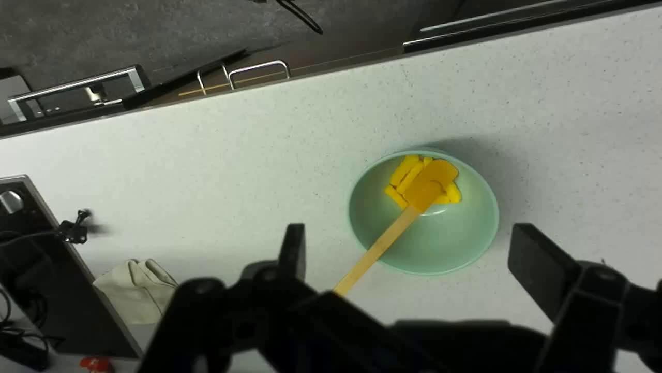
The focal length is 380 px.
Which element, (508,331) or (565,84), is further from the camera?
(565,84)

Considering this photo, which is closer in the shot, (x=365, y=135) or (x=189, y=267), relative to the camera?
(x=365, y=135)

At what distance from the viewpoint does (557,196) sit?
470mm

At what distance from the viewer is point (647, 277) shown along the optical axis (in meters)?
0.494

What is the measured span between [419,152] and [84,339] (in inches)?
39.28

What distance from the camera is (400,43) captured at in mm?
480

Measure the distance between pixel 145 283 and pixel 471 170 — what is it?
0.656 m

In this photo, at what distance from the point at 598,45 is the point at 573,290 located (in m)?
0.391

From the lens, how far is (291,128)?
1.686 ft

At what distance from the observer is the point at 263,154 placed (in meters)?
0.546

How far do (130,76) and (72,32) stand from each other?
3.455 feet

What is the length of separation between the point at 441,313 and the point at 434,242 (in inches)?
7.54

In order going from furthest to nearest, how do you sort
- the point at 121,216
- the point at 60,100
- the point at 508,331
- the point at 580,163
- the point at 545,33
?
1. the point at 60,100
2. the point at 121,216
3. the point at 580,163
4. the point at 545,33
5. the point at 508,331

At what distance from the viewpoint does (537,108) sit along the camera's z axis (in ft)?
1.399

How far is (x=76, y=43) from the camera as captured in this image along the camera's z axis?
164.2 centimetres

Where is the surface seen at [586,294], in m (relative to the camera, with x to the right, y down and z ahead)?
(0.066, 0.028, 0.098)

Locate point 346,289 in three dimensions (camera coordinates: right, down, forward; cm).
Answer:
(1.7, 12.5, 46.3)

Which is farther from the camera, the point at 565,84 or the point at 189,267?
the point at 189,267

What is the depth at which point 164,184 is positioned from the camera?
0.625 m

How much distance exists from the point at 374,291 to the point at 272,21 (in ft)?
3.737

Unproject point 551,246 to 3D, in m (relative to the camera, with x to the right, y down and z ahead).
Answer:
(0.077, 0.021, 0.133)

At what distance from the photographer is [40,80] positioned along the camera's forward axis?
5.873 feet

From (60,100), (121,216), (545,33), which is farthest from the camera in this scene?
(60,100)
